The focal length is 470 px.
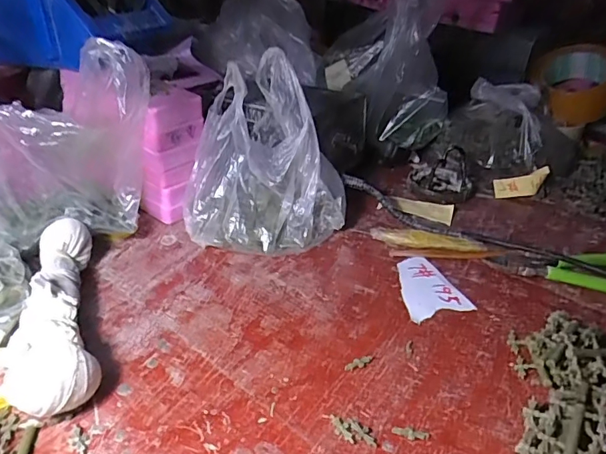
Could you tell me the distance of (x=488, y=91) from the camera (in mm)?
563

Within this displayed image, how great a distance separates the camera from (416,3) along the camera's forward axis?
48.3 cm

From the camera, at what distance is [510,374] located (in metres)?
0.312

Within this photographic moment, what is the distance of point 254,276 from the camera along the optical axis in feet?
1.256

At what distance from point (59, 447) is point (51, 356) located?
0.159ft

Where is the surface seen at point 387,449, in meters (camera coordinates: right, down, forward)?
(0.047, 0.124, 0.261)

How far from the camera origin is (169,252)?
0.402m

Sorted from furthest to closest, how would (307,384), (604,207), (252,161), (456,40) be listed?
1. (456,40)
2. (604,207)
3. (252,161)
4. (307,384)

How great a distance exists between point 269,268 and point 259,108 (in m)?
0.169

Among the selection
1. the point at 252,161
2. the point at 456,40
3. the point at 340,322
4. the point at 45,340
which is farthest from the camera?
the point at 456,40

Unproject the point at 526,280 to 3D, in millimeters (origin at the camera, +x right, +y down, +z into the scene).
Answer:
(191, 46, 399)

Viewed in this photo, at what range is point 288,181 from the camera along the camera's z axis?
40.2 cm

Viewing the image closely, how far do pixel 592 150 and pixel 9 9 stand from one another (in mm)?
721

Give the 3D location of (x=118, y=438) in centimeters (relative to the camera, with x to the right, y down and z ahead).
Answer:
(-10.1, 11.6, 25.6)

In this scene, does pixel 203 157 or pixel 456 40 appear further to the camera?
pixel 456 40

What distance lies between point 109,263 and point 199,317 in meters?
0.103

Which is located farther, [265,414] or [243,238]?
[243,238]

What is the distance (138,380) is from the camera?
0.948 feet

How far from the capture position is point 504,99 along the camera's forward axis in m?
0.569

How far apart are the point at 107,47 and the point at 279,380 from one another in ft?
0.796

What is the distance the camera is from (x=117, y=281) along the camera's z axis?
366 mm

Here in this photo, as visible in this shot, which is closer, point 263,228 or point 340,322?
point 340,322

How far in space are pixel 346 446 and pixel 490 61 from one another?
2.278 feet
